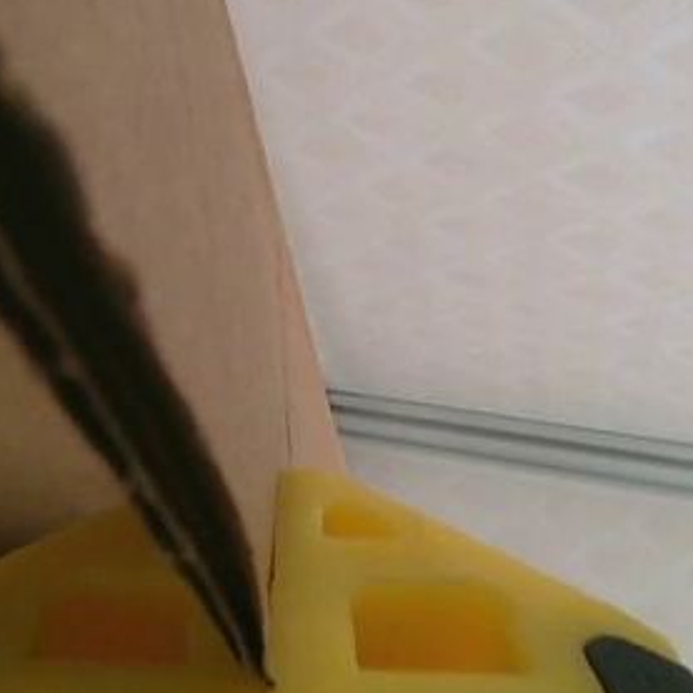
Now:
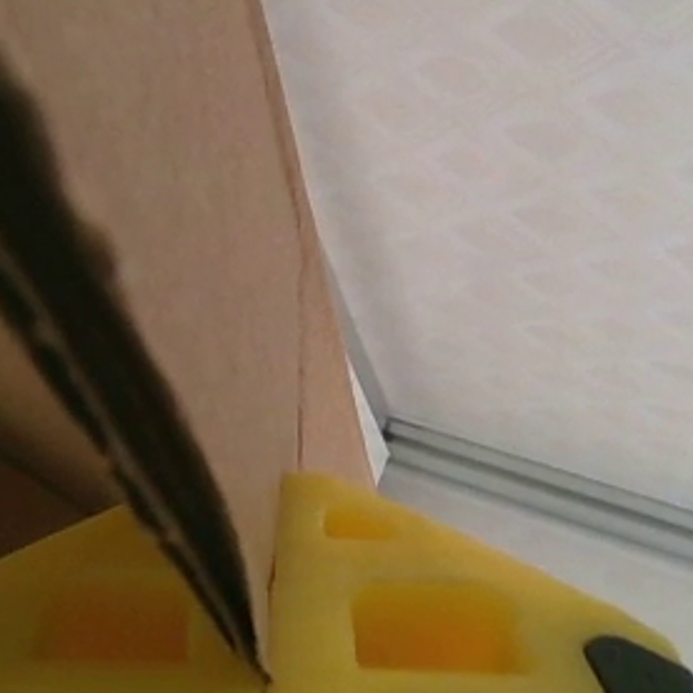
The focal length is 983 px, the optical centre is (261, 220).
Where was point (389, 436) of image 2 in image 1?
[333, 407]
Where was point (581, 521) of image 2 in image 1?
[517, 458]
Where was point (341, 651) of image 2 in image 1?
on the gripper
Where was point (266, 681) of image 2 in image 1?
on the gripper
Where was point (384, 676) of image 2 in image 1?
on the gripper
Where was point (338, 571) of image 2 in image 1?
on the gripper
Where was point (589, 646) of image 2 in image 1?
on the gripper
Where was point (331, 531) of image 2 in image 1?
on the gripper
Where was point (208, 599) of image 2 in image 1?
on the gripper
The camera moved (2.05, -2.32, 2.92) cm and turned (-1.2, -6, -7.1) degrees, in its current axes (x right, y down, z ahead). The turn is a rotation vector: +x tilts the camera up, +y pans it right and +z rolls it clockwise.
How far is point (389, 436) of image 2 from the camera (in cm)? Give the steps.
In image 1: (333, 407)
Lens distortion: small
With the camera's turn undone = (333, 407) rotated by (1.2, 6, 7.1) degrees = (414, 402)
Shift in y = 402 - 436 = -34 px
Pixels from centre = 402 - 220 = 182 px
Depth = (focal length × move down - pixels from centre × move ahead) / shift = (983 × (-2.32) - 182 × 2.92) / (-34) = (-2280.56 - 531.44) / (-34) = -2812 / (-34) = 82.7 cm
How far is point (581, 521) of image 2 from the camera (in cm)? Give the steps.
In image 1: (517, 458)
Lens distortion: small
With the camera's turn undone = (517, 458) rotated by (1.2, 6, 7.1) degrees = (597, 481)
Shift in y = 481 - 521 = -40 px
Pixels from centre = 481 - 220 = 261 px
Depth = (focal length × move down - pixels from centre × move ahead) / shift = (983 × (-2.32) - 261 × 2.92) / (-40) = (-2280.56 - 762.12) / (-40) = -3042.68 / (-40) = 76.1 cm
